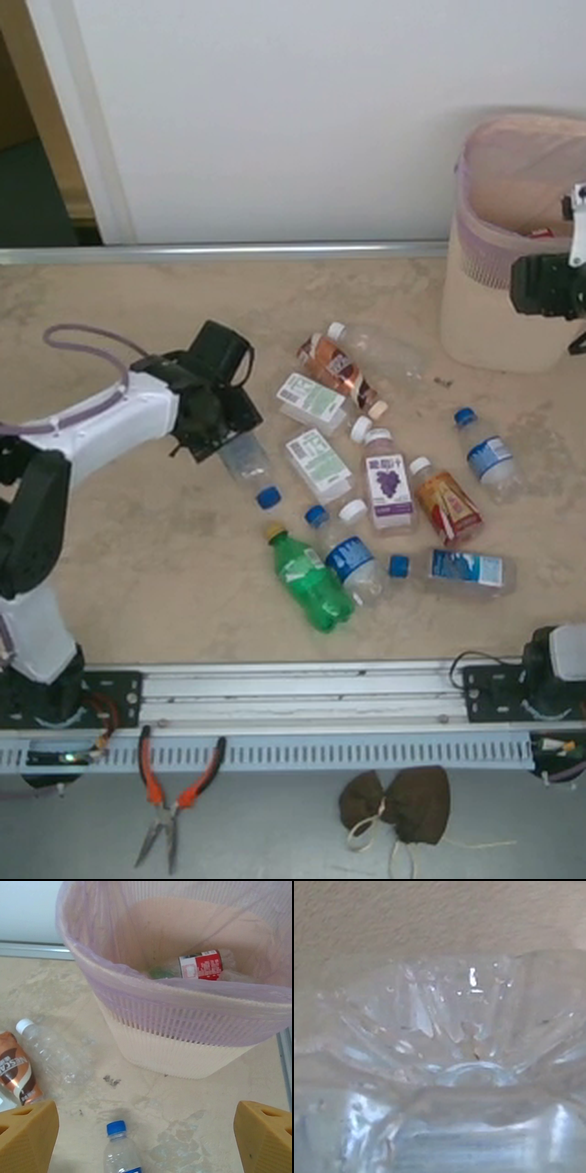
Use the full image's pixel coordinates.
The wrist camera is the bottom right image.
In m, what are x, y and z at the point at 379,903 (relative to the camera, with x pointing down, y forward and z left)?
(-0.028, 0.129, 0.014)

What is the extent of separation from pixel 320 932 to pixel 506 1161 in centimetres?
8.2

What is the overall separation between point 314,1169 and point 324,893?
7.7 cm

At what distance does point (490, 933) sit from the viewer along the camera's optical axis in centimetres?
13.8

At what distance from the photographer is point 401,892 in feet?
0.425

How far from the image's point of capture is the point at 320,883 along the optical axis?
4.92 inches

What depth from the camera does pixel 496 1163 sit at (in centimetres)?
6.2

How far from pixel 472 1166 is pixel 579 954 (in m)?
0.095

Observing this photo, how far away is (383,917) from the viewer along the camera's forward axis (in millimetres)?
130

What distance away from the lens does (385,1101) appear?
6.7cm

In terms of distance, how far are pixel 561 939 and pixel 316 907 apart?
60mm

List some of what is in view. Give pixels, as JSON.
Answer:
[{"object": "clear bottle", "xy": [485, 1118]}]

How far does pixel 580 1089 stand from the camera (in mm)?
67

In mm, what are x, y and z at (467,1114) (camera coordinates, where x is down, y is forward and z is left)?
(9, 64, -3)

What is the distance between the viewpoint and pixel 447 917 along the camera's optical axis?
0.439ft
